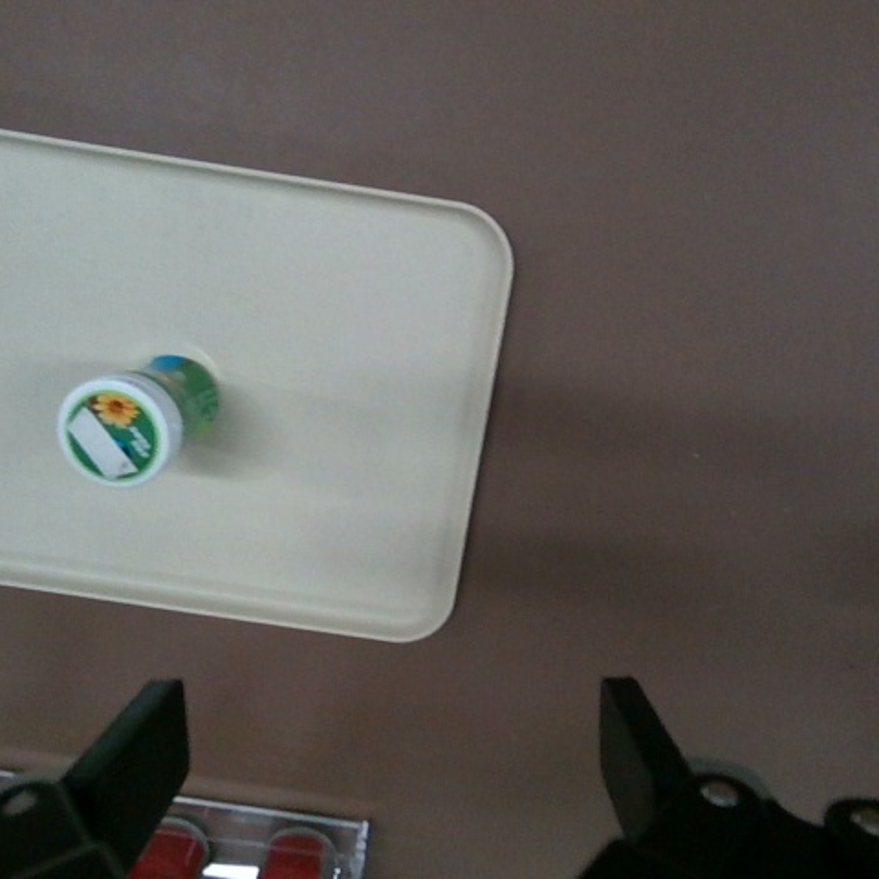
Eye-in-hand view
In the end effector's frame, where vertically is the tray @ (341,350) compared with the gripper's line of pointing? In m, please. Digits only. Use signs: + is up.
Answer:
+0.072
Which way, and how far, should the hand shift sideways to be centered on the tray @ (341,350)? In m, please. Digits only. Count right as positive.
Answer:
-0.049
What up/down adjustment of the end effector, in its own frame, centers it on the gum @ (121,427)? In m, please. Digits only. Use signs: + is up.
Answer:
+0.037
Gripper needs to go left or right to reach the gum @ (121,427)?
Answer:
left
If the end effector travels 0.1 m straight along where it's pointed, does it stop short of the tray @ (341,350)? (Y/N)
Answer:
Y
